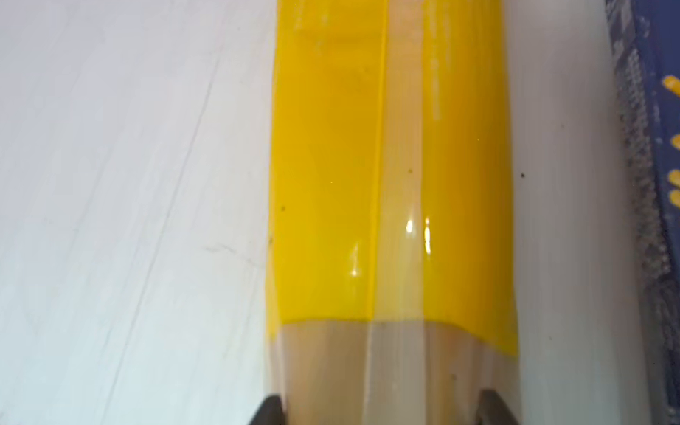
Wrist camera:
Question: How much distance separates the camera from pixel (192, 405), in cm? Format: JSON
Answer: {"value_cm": 15.7}

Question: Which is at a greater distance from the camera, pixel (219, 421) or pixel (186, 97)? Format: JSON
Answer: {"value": "pixel (186, 97)"}

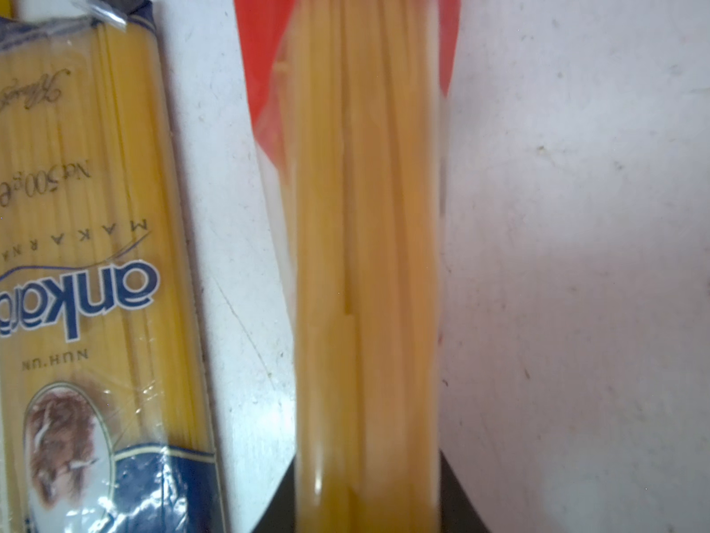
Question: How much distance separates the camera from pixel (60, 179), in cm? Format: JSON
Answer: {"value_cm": 12.0}

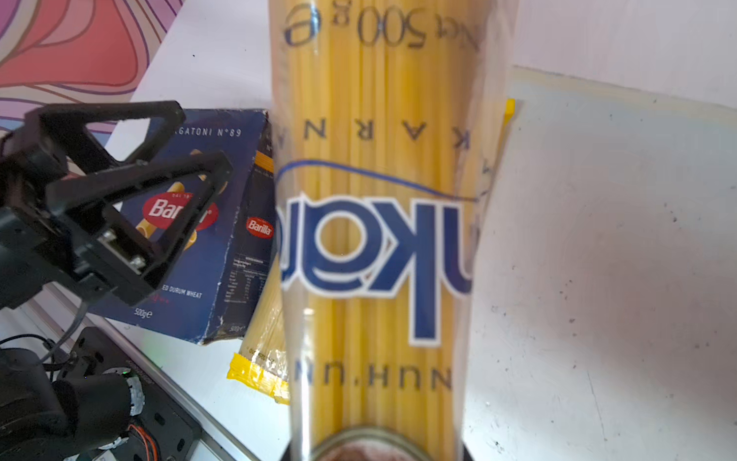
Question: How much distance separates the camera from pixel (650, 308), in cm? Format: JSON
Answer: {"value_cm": 23.9}

